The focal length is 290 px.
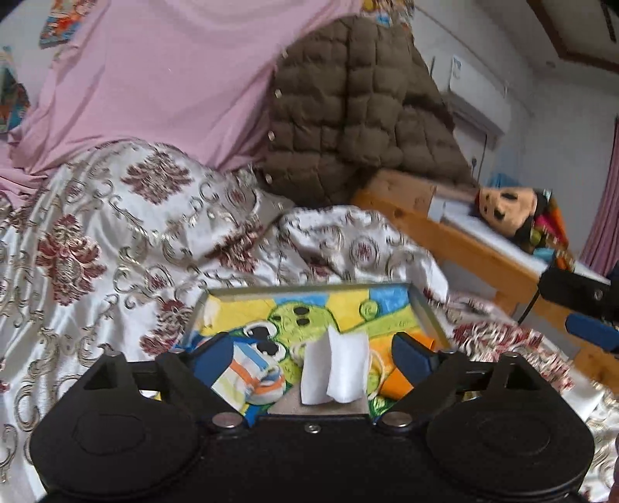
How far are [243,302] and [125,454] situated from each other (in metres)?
0.443

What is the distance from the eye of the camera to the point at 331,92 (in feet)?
2.322

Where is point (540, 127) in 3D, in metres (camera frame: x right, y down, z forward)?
(2.181, -1.349, 1.896)

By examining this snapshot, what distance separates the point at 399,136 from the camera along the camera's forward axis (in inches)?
28.48

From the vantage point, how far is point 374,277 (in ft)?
1.901

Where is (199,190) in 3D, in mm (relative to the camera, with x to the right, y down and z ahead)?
(-264, -177, 616)

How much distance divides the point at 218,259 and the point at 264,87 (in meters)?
0.732

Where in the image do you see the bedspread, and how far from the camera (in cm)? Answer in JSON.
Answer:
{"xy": [116, 240], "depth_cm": 46.3}

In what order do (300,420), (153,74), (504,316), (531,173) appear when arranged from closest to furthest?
(300,420), (504,316), (153,74), (531,173)

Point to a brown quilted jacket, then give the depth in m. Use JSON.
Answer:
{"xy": [356, 116], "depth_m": 0.672}

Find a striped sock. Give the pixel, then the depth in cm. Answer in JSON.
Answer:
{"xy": [252, 377], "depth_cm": 28.9}

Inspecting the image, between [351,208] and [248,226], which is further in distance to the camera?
[351,208]

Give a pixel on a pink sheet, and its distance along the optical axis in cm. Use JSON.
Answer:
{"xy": [163, 77], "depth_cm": 73.4}

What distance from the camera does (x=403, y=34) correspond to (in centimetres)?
64.4

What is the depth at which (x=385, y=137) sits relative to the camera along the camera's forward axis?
2.168 ft

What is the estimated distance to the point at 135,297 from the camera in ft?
1.435

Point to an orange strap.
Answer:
[399,381]

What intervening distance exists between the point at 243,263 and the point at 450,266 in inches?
16.94

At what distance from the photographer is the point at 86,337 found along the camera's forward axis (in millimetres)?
324

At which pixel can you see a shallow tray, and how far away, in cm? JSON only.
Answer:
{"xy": [310, 289], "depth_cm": 48.9}

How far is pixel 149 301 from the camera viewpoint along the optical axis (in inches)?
17.55

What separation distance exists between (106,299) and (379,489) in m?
0.523

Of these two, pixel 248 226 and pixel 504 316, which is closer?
pixel 504 316
